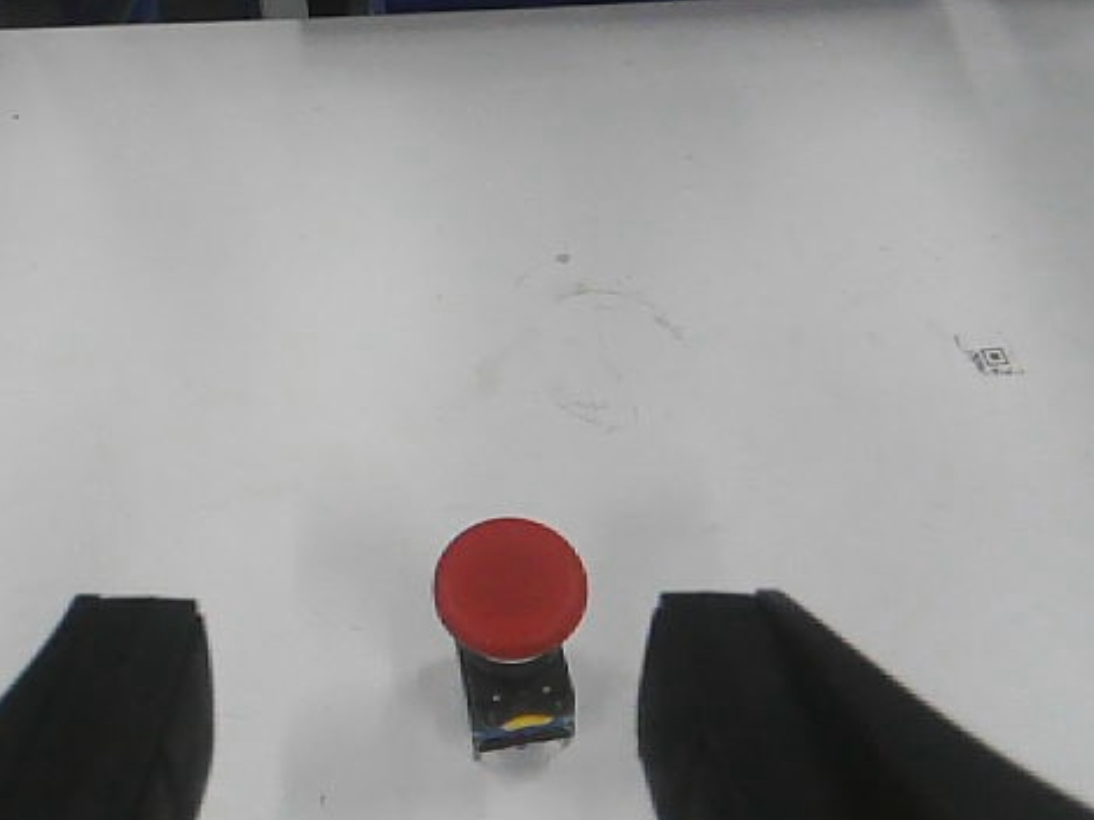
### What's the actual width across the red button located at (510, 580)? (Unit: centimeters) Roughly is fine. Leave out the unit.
4

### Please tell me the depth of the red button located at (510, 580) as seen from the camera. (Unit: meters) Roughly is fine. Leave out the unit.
0.29

